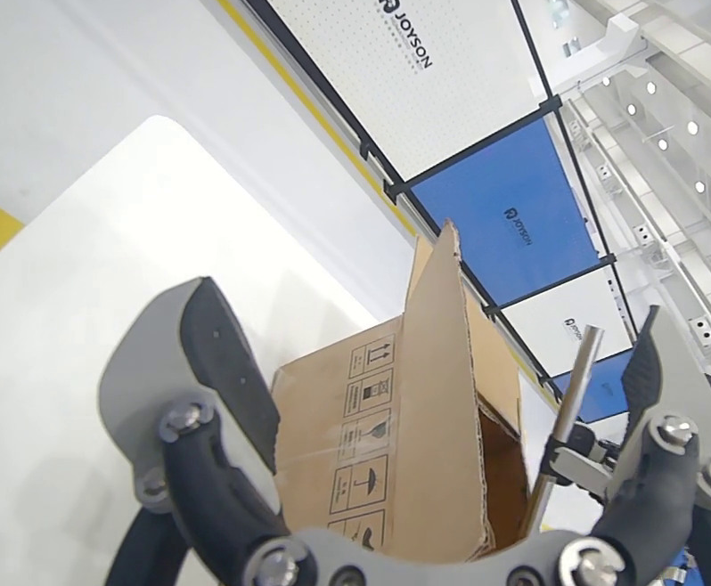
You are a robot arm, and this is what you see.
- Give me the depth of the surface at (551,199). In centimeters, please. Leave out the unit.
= 264.7
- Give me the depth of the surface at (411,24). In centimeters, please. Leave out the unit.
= 198.9
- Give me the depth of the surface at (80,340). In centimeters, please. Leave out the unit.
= 33.3
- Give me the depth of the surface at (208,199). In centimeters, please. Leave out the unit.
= 49.0
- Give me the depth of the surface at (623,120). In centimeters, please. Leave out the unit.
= 735.4
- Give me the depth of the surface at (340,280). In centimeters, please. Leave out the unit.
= 187.0
